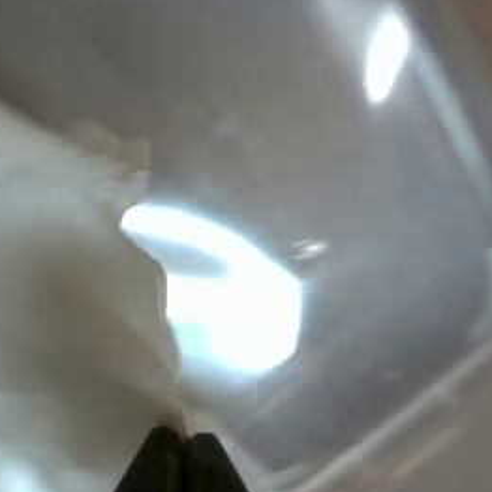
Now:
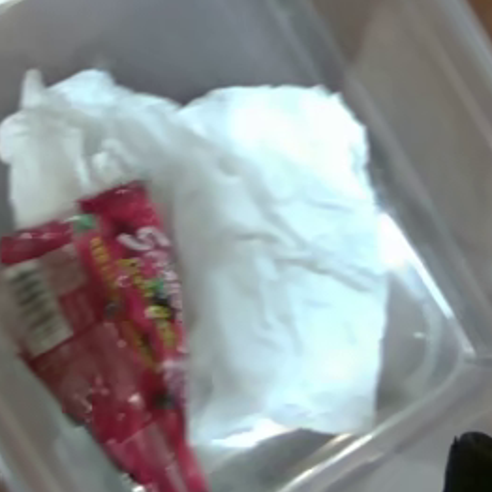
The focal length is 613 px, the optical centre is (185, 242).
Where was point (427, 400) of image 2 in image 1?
[491, 344]
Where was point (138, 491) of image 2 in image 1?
out of view
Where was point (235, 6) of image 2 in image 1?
out of view
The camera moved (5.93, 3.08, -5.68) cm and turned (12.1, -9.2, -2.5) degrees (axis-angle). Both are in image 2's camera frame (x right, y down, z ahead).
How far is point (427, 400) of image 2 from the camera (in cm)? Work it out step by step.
Same point in image 1: (491, 344)
Lens distortion: small
Without the rotation = (491, 344) rotated by (-12.1, 9.2, 2.5) degrees = (644, 522)
Disparity in x = 644 − 427 = 217 px
Pixels from centre = 644 − 185 = 459 px
Depth = (focal length × move right − pixels from centre × move ahead) / disparity = (613 × 5.93 − 459 × (-5.68)) / 217 = (3635.09 − (-2607.12)) / 217 = 6242.21 / 217 = 28.8 cm
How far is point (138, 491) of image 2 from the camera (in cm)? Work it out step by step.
Same point in image 1: out of view, so can't triangulate
Depth ≈ 22.4 cm
